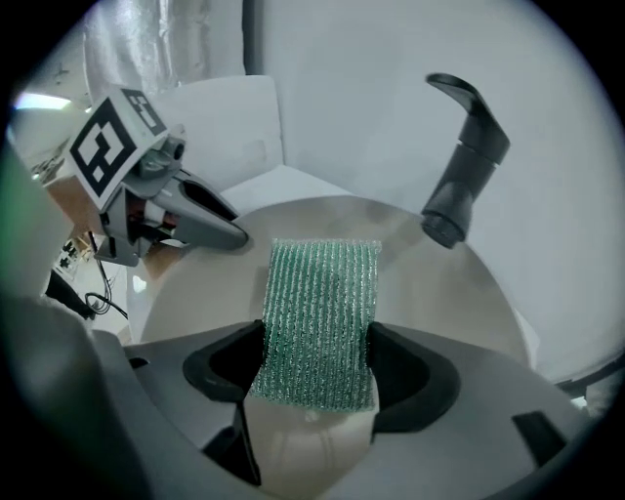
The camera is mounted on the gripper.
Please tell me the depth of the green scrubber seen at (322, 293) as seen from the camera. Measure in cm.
8.8
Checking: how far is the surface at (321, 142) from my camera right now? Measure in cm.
27.1
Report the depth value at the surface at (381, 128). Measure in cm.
18.5
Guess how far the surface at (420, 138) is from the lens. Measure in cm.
15.4
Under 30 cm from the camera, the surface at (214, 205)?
yes
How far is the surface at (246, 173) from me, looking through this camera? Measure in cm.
32.2
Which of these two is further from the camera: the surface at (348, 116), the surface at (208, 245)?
surface at (348, 116)
